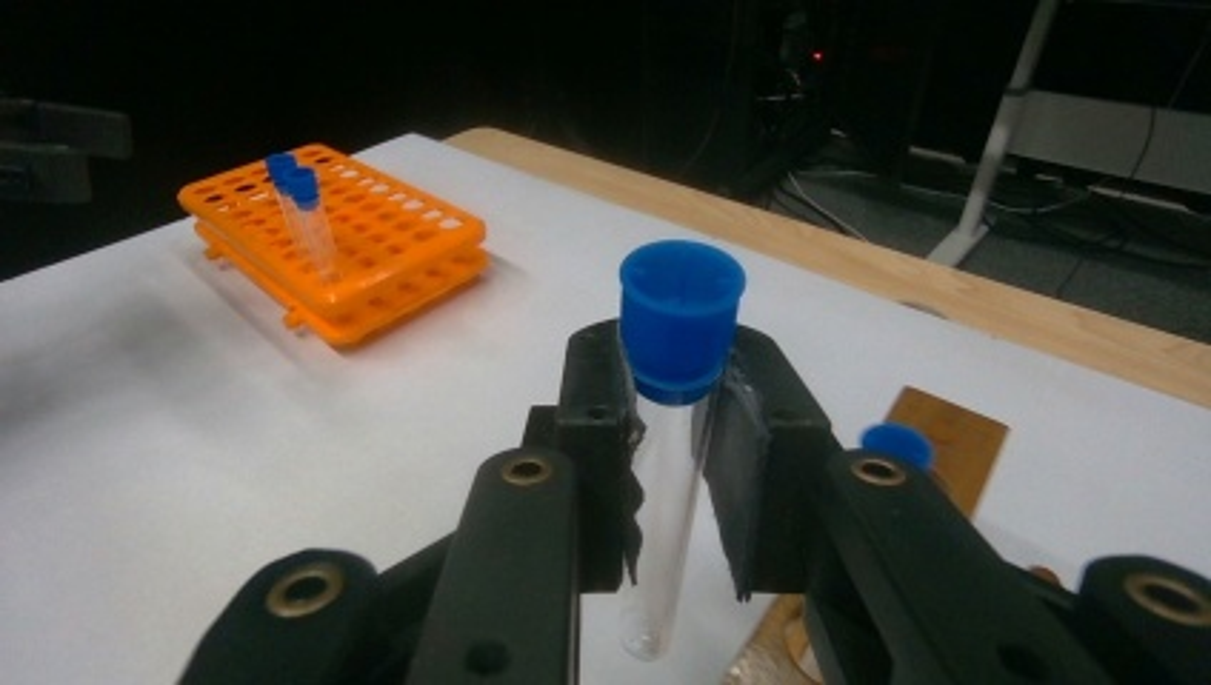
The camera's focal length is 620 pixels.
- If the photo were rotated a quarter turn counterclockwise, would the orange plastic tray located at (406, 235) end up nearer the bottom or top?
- bottom
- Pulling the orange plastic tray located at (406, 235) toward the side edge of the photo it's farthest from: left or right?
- right
